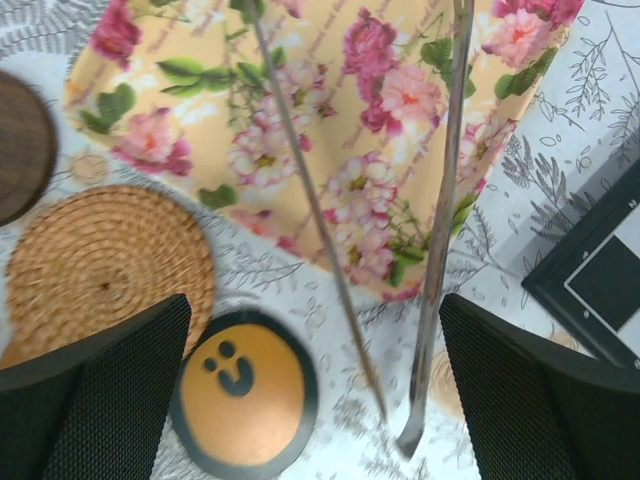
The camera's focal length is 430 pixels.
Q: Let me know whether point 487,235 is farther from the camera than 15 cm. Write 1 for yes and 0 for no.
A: 1
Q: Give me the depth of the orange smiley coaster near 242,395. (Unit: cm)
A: 22.9
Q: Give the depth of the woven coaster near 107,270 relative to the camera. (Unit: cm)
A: 22.3
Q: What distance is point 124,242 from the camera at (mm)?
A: 225
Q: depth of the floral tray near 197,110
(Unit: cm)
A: 23.3
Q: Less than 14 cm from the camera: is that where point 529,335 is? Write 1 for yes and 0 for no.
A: 1
